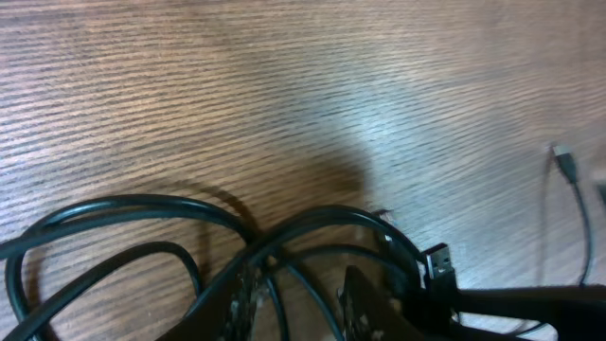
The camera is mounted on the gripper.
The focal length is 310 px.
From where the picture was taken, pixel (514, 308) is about 12 cm away.
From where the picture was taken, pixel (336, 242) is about 14 cm away.
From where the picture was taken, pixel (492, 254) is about 20 cm away.
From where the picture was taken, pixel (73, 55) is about 9 cm away.
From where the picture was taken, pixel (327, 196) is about 14 cm away.
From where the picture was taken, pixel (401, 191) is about 16 cm away.
